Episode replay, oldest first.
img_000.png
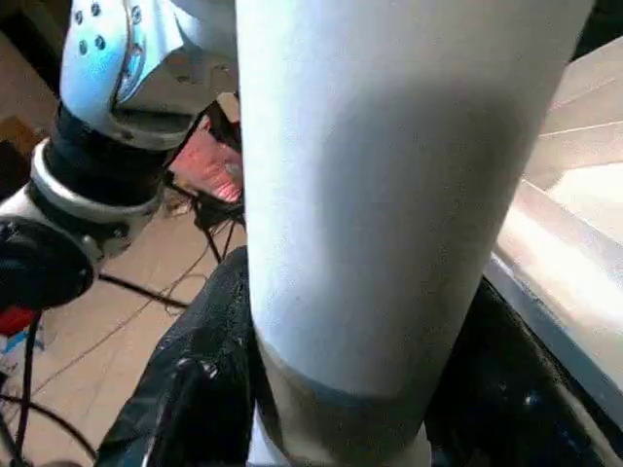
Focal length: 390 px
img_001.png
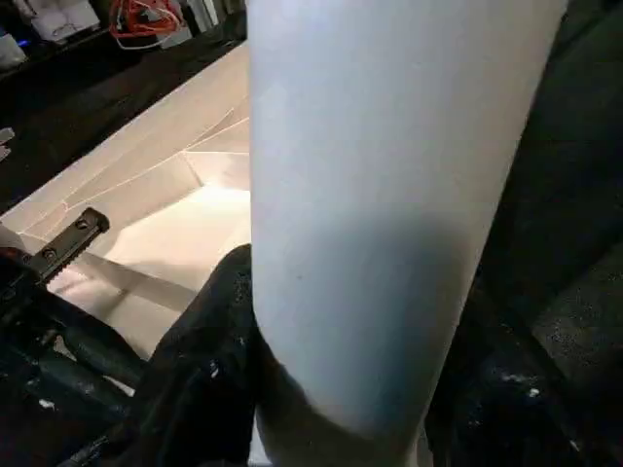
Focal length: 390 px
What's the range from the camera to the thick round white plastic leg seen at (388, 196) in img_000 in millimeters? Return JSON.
{"value_mm": 48}
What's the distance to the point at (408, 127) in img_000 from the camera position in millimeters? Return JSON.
{"value_mm": 43}
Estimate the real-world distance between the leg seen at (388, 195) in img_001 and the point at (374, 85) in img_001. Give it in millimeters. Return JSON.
{"value_mm": 14}
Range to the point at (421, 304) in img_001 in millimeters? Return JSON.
{"value_mm": 61}
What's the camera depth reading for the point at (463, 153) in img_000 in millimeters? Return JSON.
{"value_mm": 45}
